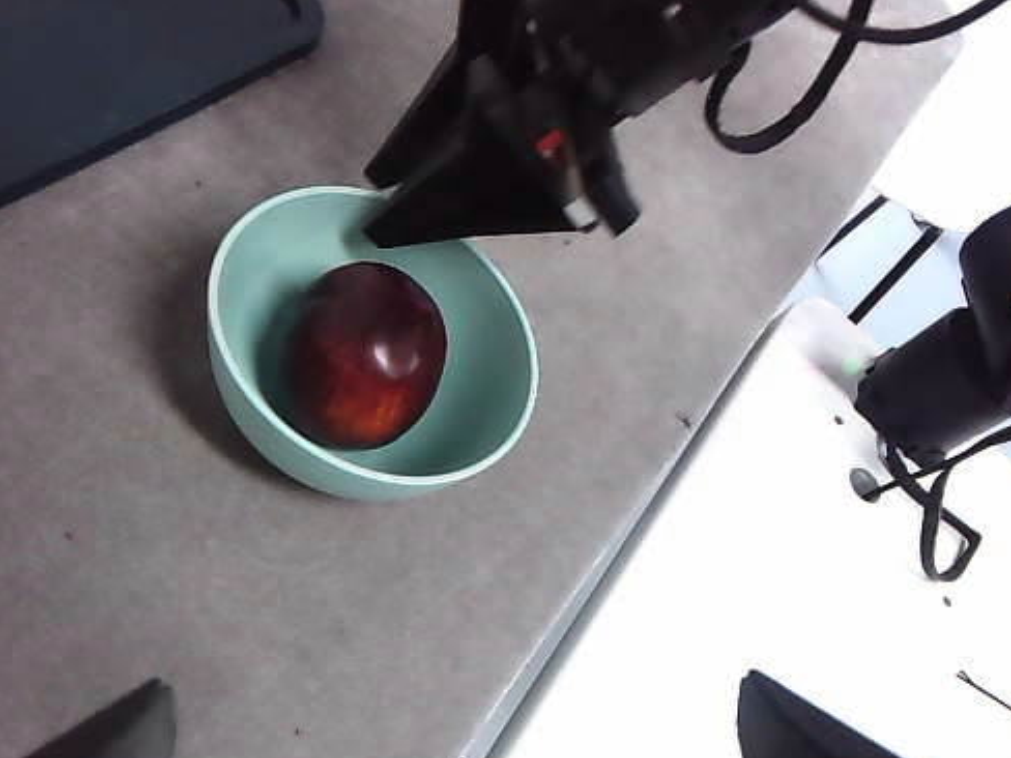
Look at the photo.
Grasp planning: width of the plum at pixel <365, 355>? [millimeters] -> The real-world width of the plum at pixel <365, 355> is close to 52 mm.
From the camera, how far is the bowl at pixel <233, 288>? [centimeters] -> Along the camera's viewing axis, the bowl at pixel <233, 288> is 33.4 cm out.
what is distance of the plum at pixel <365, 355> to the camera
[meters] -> Along the camera's viewing axis, the plum at pixel <365, 355> is 0.315 m out.
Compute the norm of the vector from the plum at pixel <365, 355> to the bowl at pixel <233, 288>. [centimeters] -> The plum at pixel <365, 355> and the bowl at pixel <233, 288> are 5.8 cm apart.
